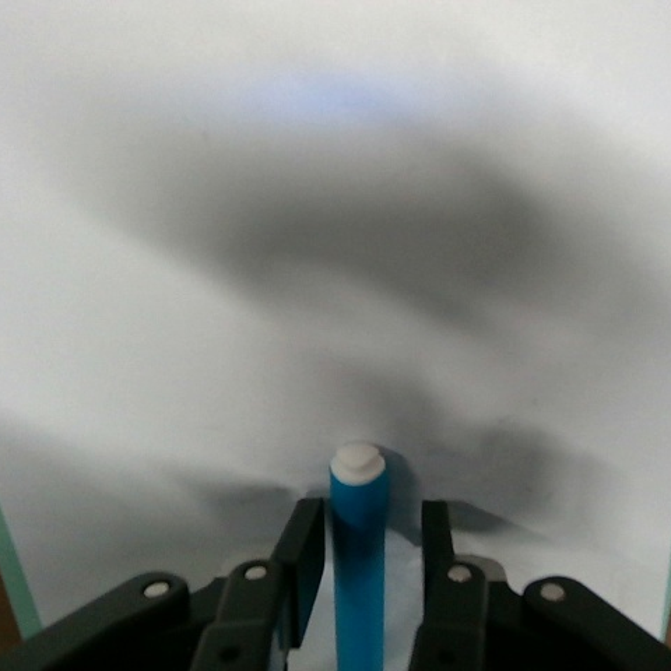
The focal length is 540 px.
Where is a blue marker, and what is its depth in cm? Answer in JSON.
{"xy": [359, 481], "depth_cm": 14.6}
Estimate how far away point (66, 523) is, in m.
0.173
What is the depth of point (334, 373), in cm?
15.1
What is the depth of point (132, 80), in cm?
12.8
